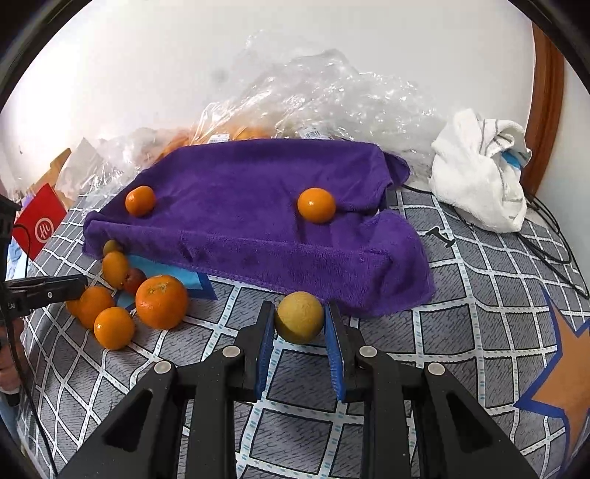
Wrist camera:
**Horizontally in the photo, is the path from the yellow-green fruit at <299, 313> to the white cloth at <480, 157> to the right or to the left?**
right

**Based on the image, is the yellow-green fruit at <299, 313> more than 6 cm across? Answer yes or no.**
No

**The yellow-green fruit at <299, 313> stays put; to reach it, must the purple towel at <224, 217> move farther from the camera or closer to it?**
closer

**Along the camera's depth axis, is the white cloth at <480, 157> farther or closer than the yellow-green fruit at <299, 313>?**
farther

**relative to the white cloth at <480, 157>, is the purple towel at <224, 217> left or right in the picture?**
left

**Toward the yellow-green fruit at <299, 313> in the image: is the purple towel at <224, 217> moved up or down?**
down

